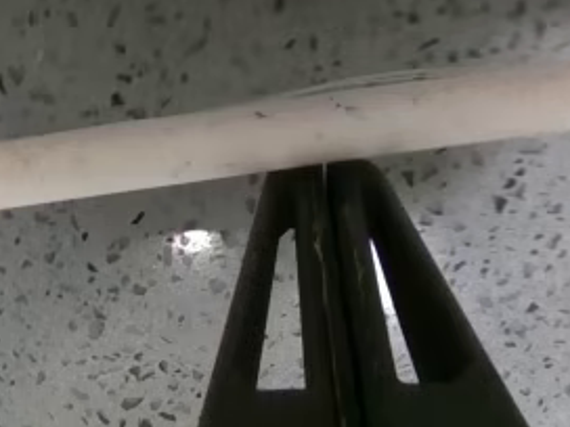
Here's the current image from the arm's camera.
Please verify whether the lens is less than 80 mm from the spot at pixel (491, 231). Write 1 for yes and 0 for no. 0
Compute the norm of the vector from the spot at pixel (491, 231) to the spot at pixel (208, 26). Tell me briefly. ~77 mm
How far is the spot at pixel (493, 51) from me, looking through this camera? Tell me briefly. The depth is 141 mm.
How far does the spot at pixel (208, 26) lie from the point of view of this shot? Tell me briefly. Roughly 136 mm.
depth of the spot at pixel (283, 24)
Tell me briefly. Estimated at 137 mm.
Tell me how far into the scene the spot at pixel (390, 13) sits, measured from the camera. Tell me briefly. 137 mm or so.
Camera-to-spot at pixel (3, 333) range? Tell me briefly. Maybe 157 mm.
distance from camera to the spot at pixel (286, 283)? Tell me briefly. 156 mm or so.
